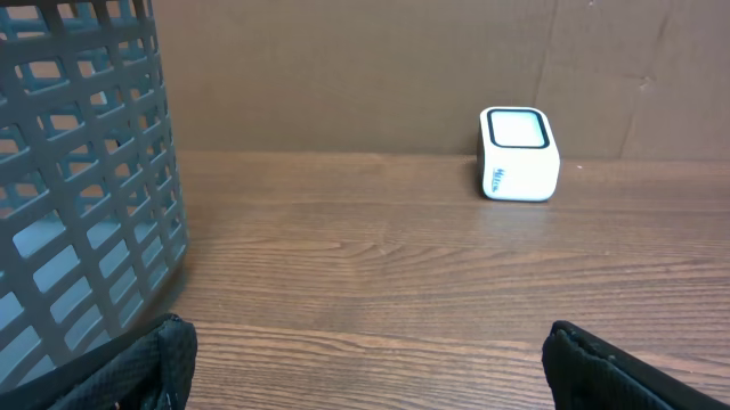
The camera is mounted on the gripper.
Relative to the end effector, the grey basket at (95, 231) falls on the left.
Projected onto the approach axis, the distance from the fingertips to the grey basket at (95, 231) comes to 134 millimetres.
